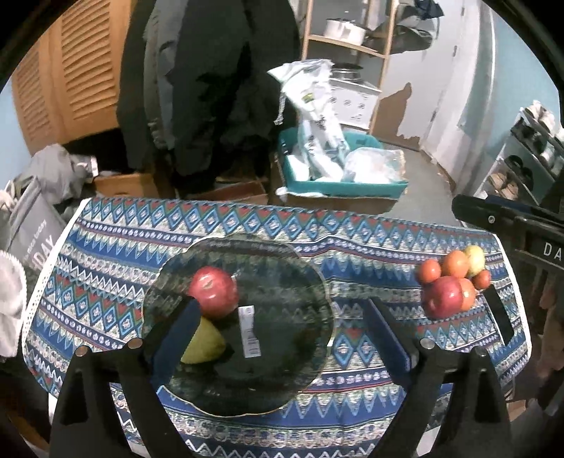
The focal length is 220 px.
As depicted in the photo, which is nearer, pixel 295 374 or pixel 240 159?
pixel 295 374

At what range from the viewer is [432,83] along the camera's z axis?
1050mm

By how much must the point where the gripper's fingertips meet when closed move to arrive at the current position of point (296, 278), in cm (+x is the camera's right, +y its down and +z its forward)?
(2.3, 2.4, 17.5)

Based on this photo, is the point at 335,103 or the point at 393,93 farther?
the point at 393,93

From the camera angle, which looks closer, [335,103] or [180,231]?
[180,231]

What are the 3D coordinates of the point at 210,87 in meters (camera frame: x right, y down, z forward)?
(-0.156, -0.337, 0.381)

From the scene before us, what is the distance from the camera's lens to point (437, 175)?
1.374 m

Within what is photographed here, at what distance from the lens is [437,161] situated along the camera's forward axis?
55.98 inches

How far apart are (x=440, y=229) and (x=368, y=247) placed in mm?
224

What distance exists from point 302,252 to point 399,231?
0.685ft

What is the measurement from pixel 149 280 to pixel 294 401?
11.10 inches

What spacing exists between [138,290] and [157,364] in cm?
29.3

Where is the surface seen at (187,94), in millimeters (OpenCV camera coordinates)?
(-204, -313, 364)

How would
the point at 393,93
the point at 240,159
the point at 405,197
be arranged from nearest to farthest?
the point at 240,159
the point at 405,197
the point at 393,93

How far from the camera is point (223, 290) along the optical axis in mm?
255

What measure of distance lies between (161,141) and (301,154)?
0.396m

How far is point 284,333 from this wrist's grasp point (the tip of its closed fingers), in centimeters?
16.9

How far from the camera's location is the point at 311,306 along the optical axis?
28.0cm

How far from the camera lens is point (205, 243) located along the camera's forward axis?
1.139 ft

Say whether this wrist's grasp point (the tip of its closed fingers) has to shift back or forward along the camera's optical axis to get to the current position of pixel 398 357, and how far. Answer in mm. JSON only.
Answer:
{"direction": "back", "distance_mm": 62}

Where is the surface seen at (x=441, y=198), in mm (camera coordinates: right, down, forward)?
(1109, -272, 1173)

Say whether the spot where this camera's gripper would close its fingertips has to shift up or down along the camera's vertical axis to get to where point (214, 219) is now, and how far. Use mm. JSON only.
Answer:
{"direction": "up", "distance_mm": 67}

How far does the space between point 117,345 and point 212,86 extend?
534mm

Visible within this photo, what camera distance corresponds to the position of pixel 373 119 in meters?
0.665

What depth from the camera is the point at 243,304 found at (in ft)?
0.976

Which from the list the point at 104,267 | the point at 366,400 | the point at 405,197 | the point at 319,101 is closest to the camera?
the point at 366,400

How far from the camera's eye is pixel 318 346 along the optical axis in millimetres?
225
